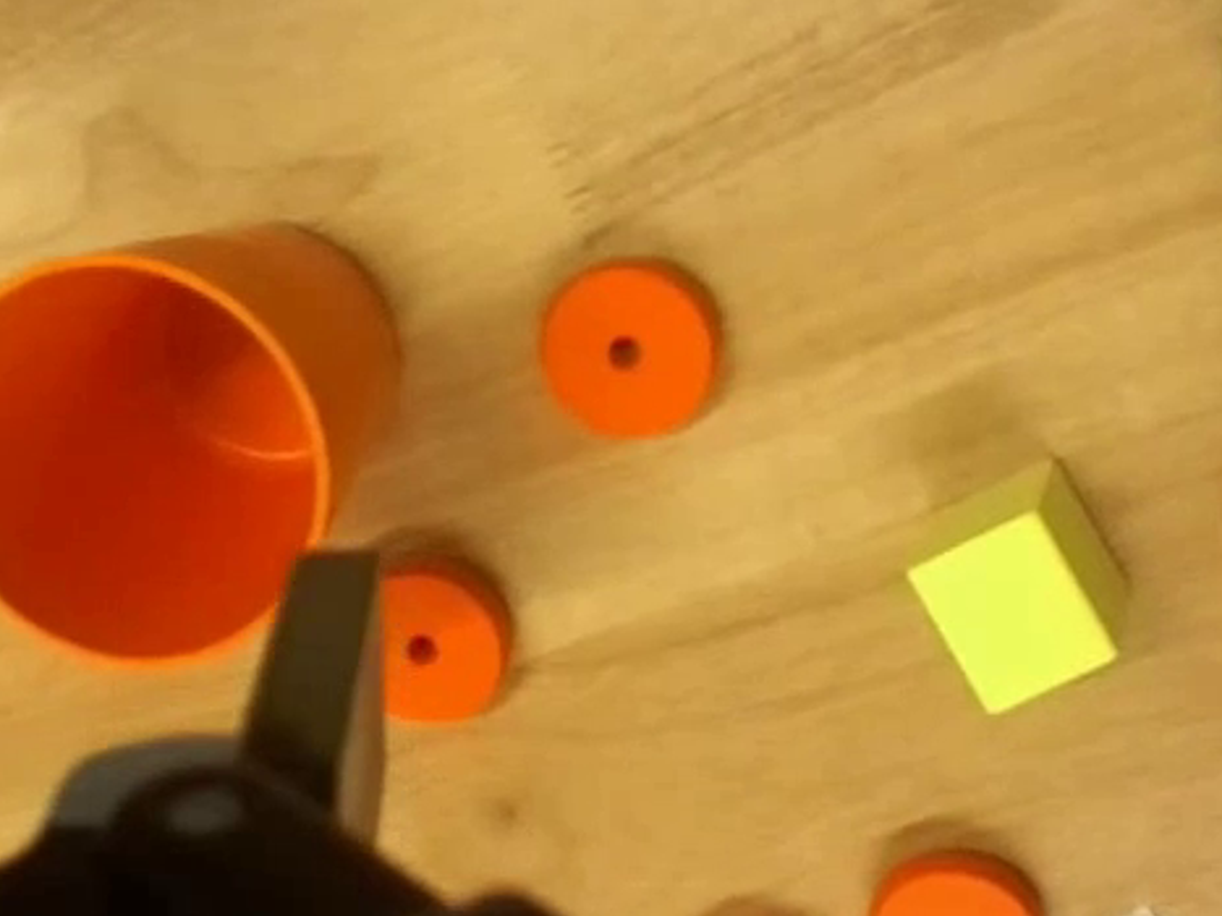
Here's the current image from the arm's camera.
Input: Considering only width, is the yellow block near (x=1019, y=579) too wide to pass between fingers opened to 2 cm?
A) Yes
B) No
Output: A
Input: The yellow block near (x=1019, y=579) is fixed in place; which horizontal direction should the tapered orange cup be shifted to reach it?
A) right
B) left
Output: A
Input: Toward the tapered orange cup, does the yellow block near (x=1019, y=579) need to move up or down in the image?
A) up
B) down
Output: A
